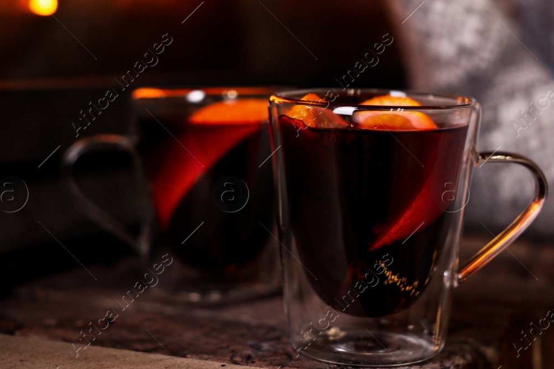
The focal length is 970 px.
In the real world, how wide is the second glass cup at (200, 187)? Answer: Approximately 0.089 m
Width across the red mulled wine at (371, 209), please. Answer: Approximately 0.080 m
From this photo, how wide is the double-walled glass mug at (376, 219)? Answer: Approximately 0.099 m
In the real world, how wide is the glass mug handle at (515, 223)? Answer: Approximately 0.033 m
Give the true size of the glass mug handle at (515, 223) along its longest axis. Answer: Approximately 0.058 m
